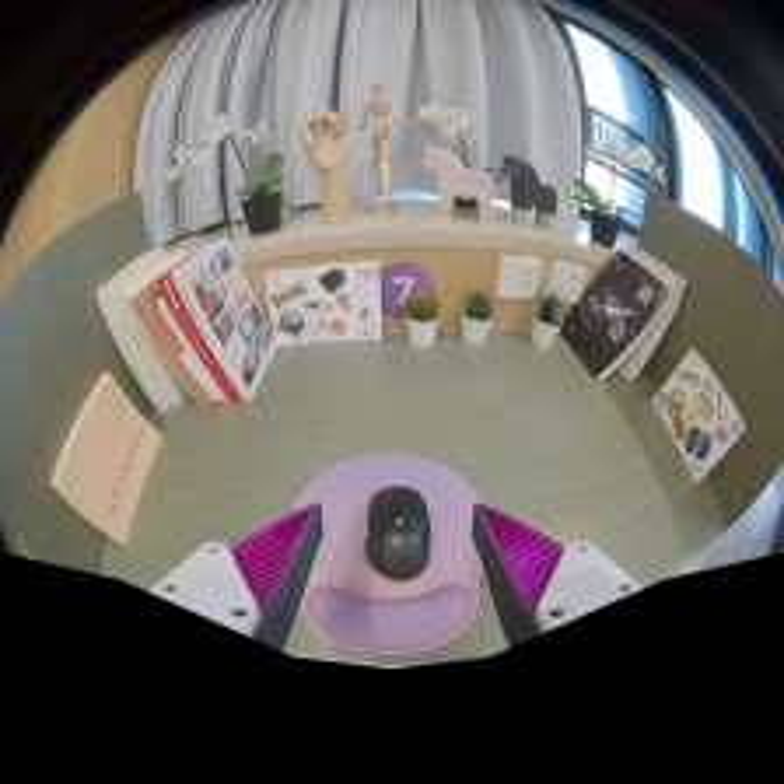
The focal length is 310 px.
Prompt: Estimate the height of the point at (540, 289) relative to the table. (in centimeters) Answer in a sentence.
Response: Its height is 10.1 cm.

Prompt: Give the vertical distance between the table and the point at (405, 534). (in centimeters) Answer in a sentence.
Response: It's 4.8 cm up.

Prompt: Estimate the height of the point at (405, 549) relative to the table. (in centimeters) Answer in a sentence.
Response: Its height is 4.4 cm.

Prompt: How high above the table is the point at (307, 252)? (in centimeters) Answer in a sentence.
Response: Its height is 17.7 cm.

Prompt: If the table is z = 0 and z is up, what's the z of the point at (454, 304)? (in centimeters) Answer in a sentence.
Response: It's 5.8 cm up.

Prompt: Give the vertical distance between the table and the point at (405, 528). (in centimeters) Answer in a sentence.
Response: Its height is 4.9 cm.

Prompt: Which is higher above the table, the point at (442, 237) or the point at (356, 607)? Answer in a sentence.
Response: It's the point at (442, 237).

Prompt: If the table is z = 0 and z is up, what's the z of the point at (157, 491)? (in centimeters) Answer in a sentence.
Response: It's 0.0 cm up.

